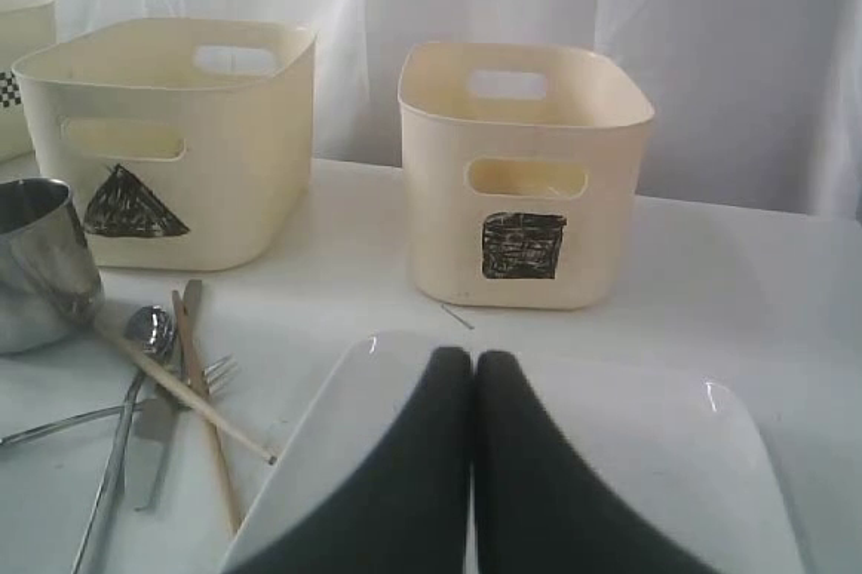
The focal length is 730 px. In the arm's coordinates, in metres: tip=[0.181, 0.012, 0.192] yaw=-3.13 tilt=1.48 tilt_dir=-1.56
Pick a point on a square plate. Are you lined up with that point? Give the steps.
Square plate: pixel (698, 472)
Spot straight below the gripper: below the picture
Gap right in the picture ≈ 0.129 m
Gap up in the picture ≈ 0.200 m
Picture right, in the arm's axes = (cos(yaw), sin(yaw)) = (cos(-3.13), sin(-3.13)) = (-1.000, -0.012)
Picture up, in the arm's axes = (-sin(yaw), cos(yaw)) = (0.012, -1.000)
Move = gap right × picture right + gap up × picture up = 0.129 × (-1.000, -0.012) + 0.200 × (0.012, -1.000) = (-0.127, -0.202) m
New position = tip + move = (0.181, 0.012) + (-0.127, -0.202) = (0.054, -0.190) m
Length of the move = √((-0.127)² + (-0.202)²) = 0.239 m
Lined up (within 0.02 m)? 0.239 ≥ 0.02, so no
